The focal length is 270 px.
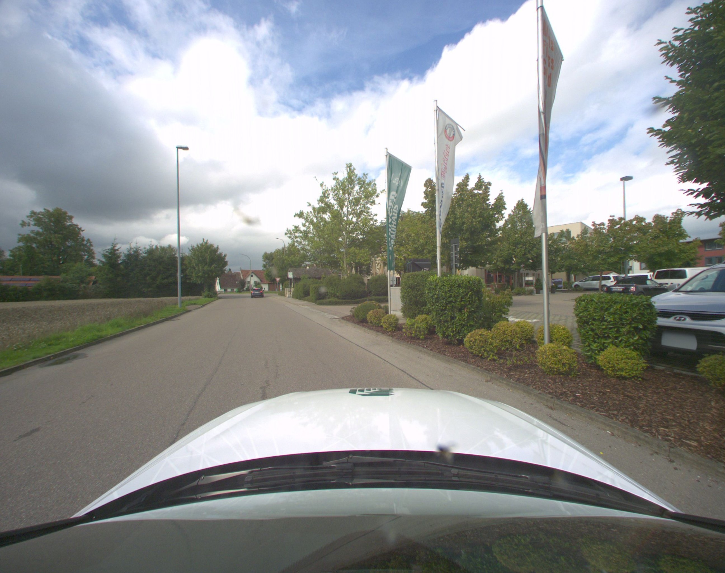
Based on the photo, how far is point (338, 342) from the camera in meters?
7.59

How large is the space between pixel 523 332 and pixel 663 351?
2253 millimetres

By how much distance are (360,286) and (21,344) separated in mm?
16809

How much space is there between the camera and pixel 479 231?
44.1 feet

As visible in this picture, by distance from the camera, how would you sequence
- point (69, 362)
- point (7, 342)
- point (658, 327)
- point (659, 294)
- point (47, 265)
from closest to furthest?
point (658, 327)
point (659, 294)
point (69, 362)
point (7, 342)
point (47, 265)

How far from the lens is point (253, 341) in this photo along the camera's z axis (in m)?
8.14

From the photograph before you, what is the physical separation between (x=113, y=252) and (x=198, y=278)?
12253 mm

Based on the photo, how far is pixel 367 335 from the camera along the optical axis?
8.43 meters

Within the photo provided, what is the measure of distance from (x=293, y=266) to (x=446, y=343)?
39.7 metres

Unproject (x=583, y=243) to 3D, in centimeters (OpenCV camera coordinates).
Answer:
(1444, -270, 1810)

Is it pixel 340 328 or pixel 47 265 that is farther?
pixel 47 265

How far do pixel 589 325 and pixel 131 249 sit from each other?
55457 millimetres

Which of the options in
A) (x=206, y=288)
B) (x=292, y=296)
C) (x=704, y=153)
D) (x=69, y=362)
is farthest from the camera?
(x=206, y=288)

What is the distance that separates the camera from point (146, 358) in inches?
256

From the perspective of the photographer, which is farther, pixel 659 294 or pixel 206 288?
pixel 206 288

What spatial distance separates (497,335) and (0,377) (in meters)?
9.84

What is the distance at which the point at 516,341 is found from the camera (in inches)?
218

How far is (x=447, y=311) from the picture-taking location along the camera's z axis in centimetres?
582

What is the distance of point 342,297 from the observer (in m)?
21.1

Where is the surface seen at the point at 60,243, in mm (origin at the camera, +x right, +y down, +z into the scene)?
(-74629, -9896, 65891)

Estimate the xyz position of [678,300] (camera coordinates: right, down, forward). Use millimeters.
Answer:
(5075, 252, 4422)

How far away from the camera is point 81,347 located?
776cm

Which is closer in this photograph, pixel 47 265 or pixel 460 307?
pixel 460 307
